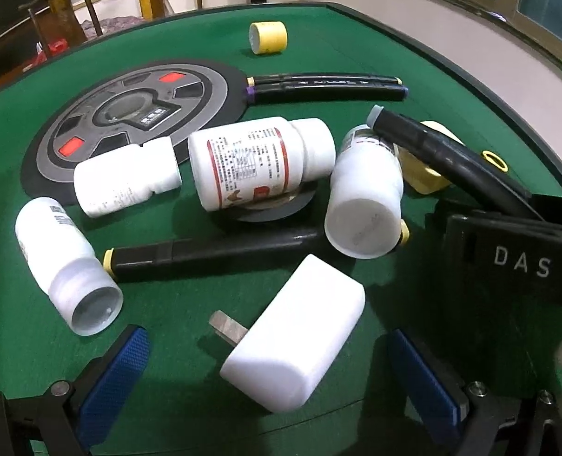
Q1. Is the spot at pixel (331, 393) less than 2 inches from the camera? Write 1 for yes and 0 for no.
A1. 0

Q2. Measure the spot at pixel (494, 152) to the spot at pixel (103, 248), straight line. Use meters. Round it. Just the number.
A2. 0.31

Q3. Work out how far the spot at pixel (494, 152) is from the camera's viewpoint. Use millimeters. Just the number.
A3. 201

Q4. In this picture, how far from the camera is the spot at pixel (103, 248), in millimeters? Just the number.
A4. 132

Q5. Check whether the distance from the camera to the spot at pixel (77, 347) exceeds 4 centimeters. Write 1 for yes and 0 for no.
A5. 1

